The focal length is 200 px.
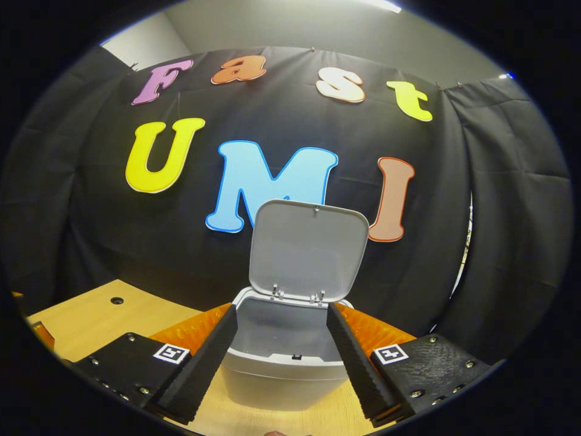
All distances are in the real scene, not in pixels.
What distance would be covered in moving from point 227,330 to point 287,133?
530mm

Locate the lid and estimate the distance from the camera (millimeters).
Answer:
[308, 250], 301 millimeters

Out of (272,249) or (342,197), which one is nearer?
(272,249)

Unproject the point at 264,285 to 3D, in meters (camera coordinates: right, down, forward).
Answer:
(-0.045, 0.135, 0.317)

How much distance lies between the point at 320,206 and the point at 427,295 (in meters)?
0.627

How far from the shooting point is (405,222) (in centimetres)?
54.0

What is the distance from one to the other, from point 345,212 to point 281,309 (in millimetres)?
226

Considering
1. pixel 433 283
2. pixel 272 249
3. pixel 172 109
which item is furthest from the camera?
pixel 433 283

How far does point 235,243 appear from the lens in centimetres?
50.9

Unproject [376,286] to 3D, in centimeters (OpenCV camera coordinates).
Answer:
(28.6, 25.2, 55.3)

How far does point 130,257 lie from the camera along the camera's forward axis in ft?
1.628

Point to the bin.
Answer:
[282,369]

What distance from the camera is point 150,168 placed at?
46.8cm

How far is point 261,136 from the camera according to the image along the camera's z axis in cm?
49.2

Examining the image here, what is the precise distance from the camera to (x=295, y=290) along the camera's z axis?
1.044 feet

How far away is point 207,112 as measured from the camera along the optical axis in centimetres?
47.9

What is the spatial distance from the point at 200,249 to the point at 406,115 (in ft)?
2.832

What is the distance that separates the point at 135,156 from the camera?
451mm

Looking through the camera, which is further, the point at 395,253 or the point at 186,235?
the point at 395,253
